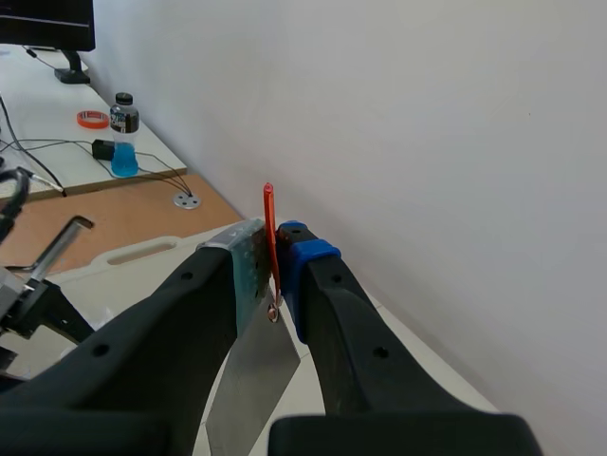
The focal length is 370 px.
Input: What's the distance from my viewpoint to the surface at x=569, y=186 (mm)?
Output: about 497 millimetres
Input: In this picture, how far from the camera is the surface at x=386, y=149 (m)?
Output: about 0.675 metres
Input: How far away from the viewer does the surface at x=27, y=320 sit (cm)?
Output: about 21.0 centimetres
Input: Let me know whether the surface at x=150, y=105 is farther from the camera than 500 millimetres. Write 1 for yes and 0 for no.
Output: 1
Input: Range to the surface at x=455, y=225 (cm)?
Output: about 62.4 centimetres
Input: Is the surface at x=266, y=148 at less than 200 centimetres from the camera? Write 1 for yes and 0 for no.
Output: 1
